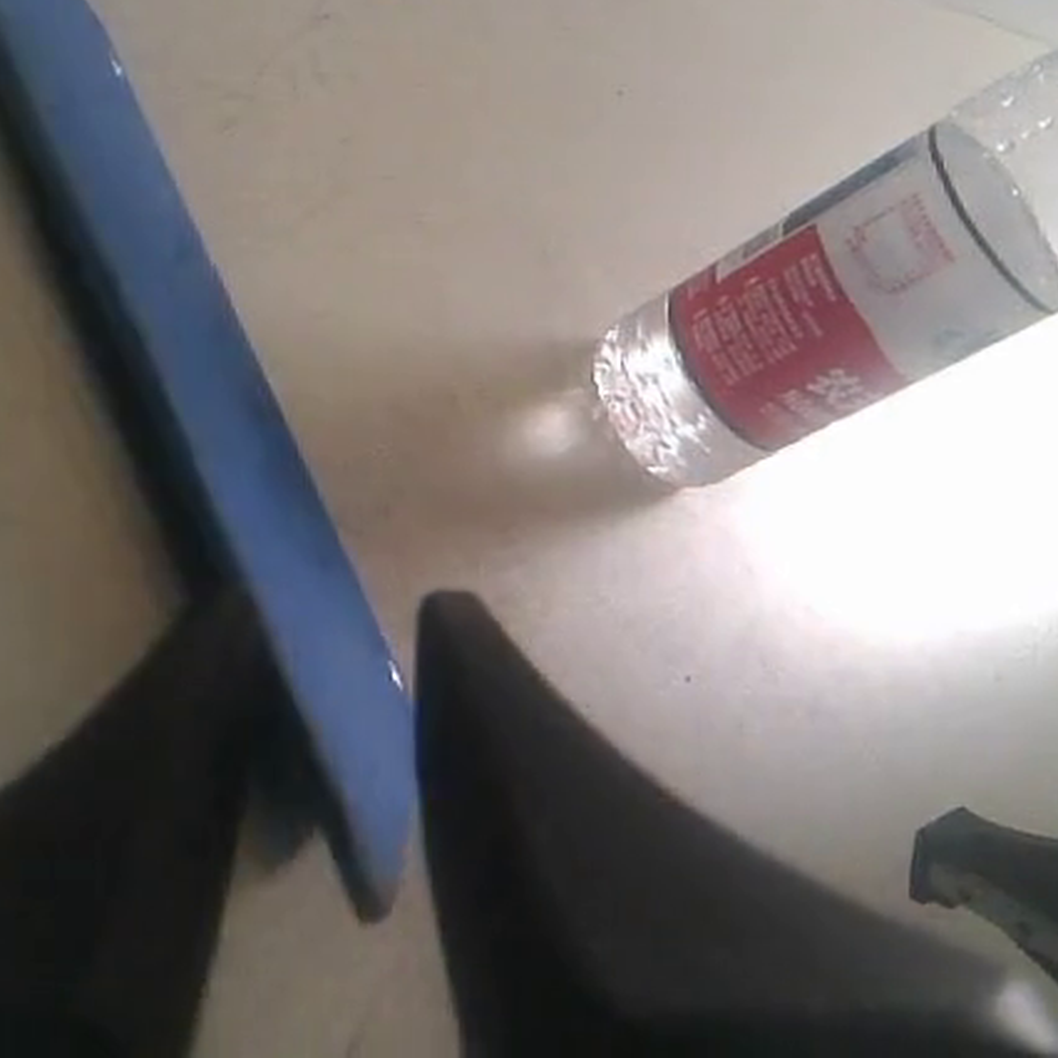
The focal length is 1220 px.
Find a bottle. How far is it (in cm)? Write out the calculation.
Location: (1014, 212)
Endpoints: (864, 170), (958, 359)
Size in pixels = √((958 - 864)² + (359 - 170)²) = 211 px
Actual size ≈ 6.0 cm
Distance = focal length · actual size / size in pixels = 1220 · 6.0 / 211 = 34.7 cm
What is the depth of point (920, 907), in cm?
39.4
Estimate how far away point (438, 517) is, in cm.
33.5
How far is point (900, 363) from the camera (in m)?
0.35
